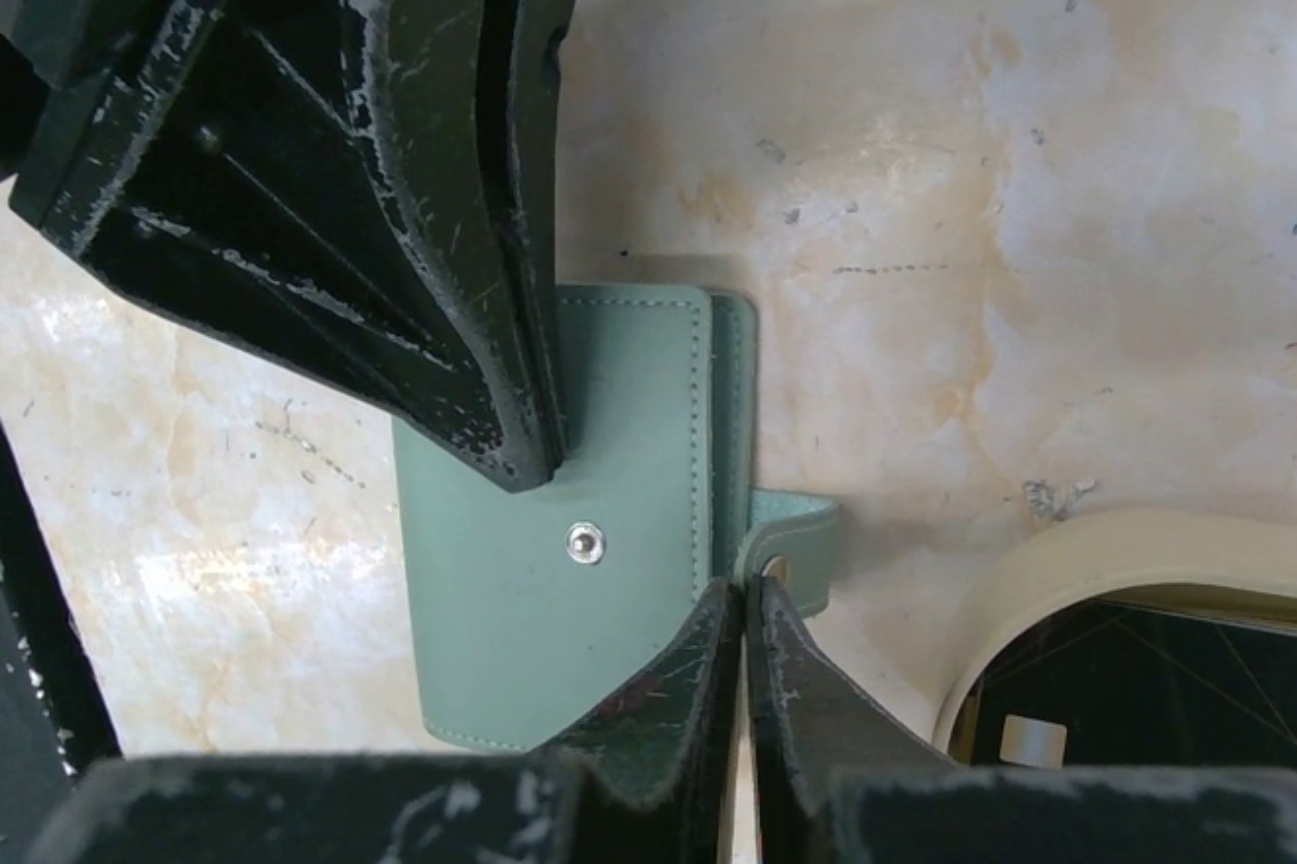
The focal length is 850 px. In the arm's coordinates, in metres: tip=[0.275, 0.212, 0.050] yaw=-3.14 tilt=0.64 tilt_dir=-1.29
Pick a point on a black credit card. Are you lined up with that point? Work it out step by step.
Black credit card: pixel (1274, 719)
Spot straight below the gripper: (782, 531)
Error right in the image ≈ 0.091 m
Error up in the image ≈ -0.018 m
Image right, in the arm's axes = (cos(yaw), sin(yaw)) = (cos(-3.14), sin(-3.14)) = (-1.000, -0.002)
Image up, in the arm's axes = (-sin(yaw), cos(yaw)) = (0.002, -1.000)
Move = error right × image right + error up × image up = 0.091 × (-1.000, -0.002) + (-0.018) × (0.002, -1.000) = (-0.091, 0.018) m
Target = tip + move = (0.275, 0.212) + (-0.091, 0.018) = (0.184, 0.230) m
Length of the move = √((-0.091)² + 0.018²) = 0.093 m
Lined up (within 0.02 m)? 0.093 ≥ 0.02, so no
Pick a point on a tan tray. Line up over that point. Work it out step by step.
Tan tray: pixel (1294, 542)
Spot straight below the gripper: (782, 531)
Error right in the image ≈ 0.090 m
Error up in the image ≈ 0.013 m
Image right, in the arm's axes = (cos(yaw), sin(yaw)) = (cos(-3.14), sin(-3.14)) = (-1.000, -0.002)
Image up, in the arm's axes = (-sin(yaw), cos(yaw)) = (0.002, -1.000)
Move = error right × image right + error up × image up = 0.090 × (-1.000, -0.002) + 0.013 × (0.002, -1.000) = (-0.090, -0.013) m
Target = tip + move = (0.275, 0.212) + (-0.090, -0.013) = (0.185, 0.199) m
Length of the move = √((-0.090)² + (-0.013)²) = 0.091 m
Lined up already (within 0.02 m)? 0.091 ≥ 0.02, so no
